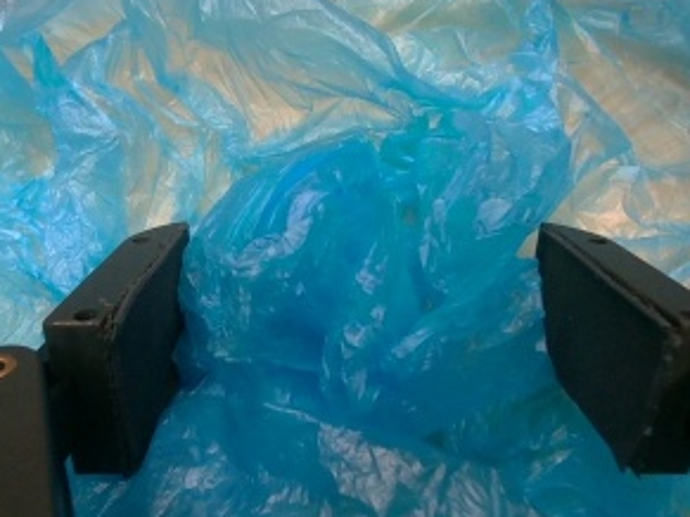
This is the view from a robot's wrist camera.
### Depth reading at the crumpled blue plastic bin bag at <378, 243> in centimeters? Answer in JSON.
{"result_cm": 9.8}

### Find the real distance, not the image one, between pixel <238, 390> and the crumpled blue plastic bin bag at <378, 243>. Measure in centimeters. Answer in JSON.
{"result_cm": 3.8}

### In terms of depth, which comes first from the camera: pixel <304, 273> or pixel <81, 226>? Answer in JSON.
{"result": "pixel <304, 273>"}

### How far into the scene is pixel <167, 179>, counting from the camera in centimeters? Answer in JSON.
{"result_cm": 12.7}

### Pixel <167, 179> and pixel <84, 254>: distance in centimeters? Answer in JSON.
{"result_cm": 2.7}

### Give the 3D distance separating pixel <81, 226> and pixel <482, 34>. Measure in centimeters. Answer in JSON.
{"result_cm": 12.0}

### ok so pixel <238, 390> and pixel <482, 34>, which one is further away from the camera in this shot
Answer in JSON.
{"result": "pixel <482, 34>"}

